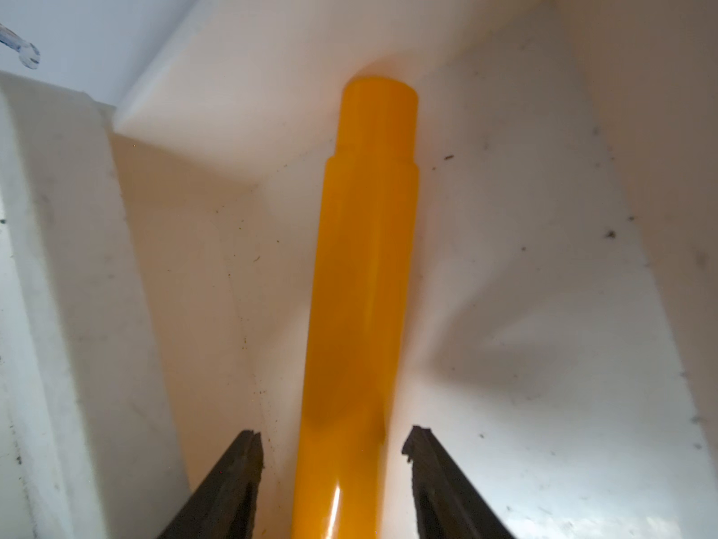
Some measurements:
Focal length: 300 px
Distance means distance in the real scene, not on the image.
measured distance point (x=129, y=151) to point (x=521, y=261) ... 12.8 cm
point (x=484, y=291)–point (x=108, y=193) distance ... 11.6 cm
camera depth of point (x=107, y=256) ... 7.3 cm
